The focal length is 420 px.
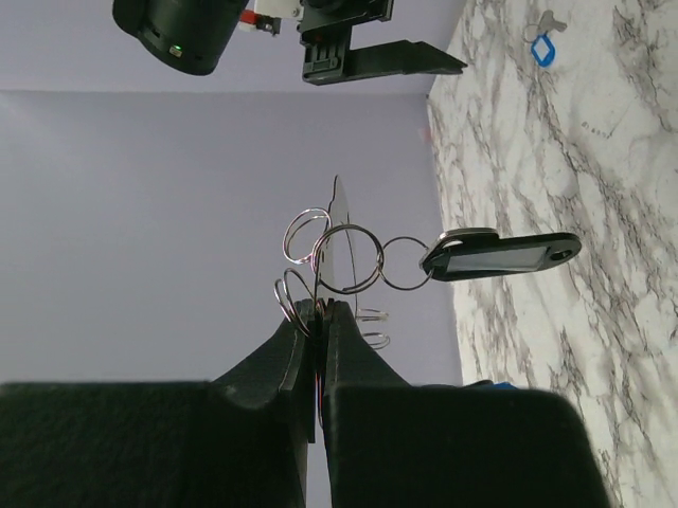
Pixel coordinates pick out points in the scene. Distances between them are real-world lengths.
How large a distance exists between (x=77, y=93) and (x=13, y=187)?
0.24 m

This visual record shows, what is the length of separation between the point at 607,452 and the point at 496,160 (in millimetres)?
388

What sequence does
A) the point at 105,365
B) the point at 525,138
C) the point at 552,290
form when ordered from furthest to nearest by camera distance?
the point at 105,365
the point at 525,138
the point at 552,290

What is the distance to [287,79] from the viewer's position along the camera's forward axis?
0.88 meters

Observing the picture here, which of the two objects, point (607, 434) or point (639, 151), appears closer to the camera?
point (639, 151)

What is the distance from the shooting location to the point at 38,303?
723 millimetres

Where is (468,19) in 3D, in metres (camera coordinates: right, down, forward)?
(0.208, -0.395, 0.677)

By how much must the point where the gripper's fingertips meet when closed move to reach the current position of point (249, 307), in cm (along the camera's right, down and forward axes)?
(-16.4, 7.0, 61.4)

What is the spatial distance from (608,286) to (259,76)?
0.76m

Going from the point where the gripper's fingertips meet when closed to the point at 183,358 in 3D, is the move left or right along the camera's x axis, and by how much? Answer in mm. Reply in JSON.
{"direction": "left", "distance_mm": 272}

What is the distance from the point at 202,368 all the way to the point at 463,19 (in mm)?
752

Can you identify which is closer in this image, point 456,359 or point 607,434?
point 607,434

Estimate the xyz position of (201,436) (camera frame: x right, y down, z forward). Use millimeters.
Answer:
(-12, 16, 36)

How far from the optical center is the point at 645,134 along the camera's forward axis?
33.3cm

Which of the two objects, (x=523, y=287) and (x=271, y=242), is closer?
(x=523, y=287)

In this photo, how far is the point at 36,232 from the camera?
0.76m

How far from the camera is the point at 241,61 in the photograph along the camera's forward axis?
0.83 m

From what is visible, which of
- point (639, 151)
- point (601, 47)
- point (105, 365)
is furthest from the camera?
point (105, 365)

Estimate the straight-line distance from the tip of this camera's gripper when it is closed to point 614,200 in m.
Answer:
0.34

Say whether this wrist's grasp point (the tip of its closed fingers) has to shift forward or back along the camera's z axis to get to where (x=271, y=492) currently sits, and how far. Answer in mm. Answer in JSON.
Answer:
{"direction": "back", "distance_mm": 84}

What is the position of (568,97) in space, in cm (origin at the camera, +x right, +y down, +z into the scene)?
(23.6, -16.9, 43.0)

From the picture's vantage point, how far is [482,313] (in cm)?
65.3

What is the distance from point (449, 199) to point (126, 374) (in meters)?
0.66

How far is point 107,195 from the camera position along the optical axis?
2.620 feet

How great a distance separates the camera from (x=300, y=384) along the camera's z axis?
3.22 inches

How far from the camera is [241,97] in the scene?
896mm

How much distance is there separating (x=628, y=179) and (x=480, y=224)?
1.004ft
